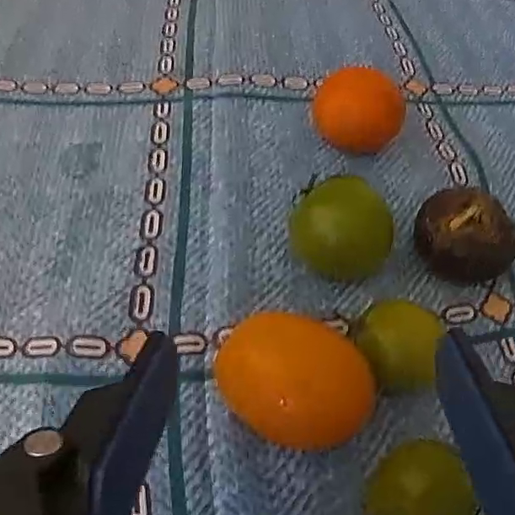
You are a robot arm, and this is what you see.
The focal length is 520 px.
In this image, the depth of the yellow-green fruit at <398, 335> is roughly 14.4 cm.
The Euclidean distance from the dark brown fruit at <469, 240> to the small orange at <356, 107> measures 7.1 cm.
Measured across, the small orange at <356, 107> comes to 3.7 cm.
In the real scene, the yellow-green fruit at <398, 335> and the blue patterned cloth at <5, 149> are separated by 17.1 cm, point to point.
